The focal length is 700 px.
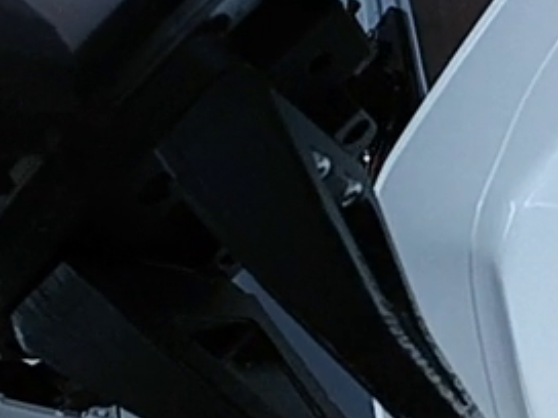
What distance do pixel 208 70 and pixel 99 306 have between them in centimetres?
4.1

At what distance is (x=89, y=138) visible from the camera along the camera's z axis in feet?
0.367

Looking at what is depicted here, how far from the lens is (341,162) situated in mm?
142

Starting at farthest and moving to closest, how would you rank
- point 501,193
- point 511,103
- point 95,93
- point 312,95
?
point 501,193, point 511,103, point 312,95, point 95,93

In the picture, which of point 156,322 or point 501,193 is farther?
point 501,193

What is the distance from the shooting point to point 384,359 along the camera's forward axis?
105mm

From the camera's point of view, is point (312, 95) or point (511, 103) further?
point (511, 103)

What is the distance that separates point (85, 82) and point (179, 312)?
1.73 inches

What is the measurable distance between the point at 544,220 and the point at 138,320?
30.3cm

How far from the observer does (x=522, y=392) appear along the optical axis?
1.163ft

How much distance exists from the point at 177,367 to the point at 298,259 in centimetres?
2.7

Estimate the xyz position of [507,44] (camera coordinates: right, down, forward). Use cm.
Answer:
(11.1, -8.0, 32.0)

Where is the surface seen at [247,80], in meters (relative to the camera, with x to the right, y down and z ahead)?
(-0.005, -0.019, 0.104)

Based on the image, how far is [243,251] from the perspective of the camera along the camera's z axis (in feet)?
0.347

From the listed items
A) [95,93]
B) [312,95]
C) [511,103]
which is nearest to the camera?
[95,93]

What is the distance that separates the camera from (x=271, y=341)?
0.148 metres

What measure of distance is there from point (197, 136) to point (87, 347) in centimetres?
3.9

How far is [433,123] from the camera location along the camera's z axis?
36.2 centimetres

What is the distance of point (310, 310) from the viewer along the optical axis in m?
0.105

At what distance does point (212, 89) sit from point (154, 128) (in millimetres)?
11

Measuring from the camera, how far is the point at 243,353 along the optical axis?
0.147 metres

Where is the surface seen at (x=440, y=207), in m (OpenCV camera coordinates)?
(0.094, 0.000, 0.399)
